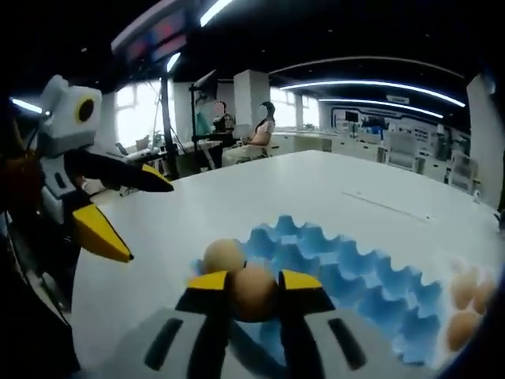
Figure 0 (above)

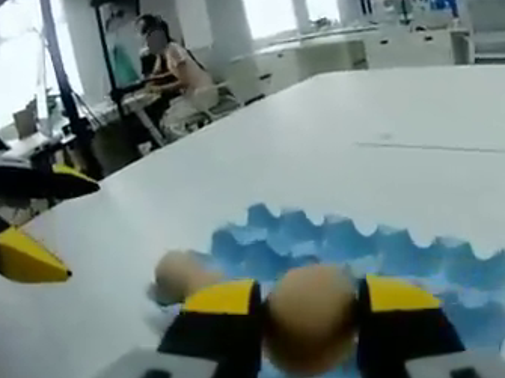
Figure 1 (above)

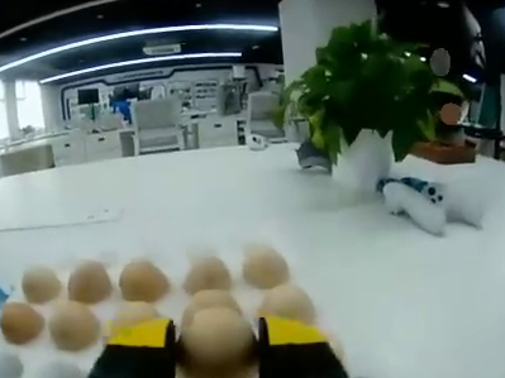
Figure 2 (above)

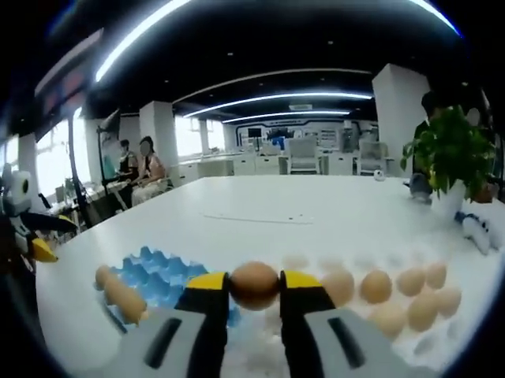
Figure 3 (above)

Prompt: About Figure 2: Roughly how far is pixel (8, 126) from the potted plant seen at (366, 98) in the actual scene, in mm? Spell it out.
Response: Six thousand four hundred ninety millimetres.

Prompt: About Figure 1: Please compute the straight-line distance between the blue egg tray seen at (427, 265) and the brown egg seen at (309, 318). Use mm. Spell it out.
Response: One hundred thirty-six millimetres.

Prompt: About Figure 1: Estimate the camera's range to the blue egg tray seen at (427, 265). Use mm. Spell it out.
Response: One hundred ninety-one millimetres.

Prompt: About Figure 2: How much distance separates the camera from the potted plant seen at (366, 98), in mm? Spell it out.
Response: Four hundred two millimetres.

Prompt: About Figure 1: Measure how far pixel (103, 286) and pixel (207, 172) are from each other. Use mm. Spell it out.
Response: Two hundred sixty-three millimetres.

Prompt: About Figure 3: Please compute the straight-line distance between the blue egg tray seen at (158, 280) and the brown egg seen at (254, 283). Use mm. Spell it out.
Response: One hundred seventy millimetres.

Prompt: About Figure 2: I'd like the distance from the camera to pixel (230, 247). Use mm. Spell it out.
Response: Three hundred twenty-eight millimetres.

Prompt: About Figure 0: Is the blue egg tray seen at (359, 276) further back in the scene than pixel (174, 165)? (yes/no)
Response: No.

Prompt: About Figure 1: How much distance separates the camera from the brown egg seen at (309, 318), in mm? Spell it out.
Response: Ninety-nine millimetres.

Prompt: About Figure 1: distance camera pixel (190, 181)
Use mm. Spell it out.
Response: Four hundred ninety-seven millimetres.

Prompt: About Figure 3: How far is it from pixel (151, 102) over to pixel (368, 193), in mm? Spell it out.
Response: Four thousand eight hundred sixty-two millimetres.

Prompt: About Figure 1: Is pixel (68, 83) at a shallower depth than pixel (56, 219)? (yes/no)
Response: No.

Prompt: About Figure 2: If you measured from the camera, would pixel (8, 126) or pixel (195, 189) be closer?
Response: Pixel (195, 189).

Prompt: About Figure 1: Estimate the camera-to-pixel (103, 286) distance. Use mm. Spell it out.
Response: Three hundred two millimetres.

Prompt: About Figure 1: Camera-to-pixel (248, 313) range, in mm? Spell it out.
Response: Eighty-eight millimetres.

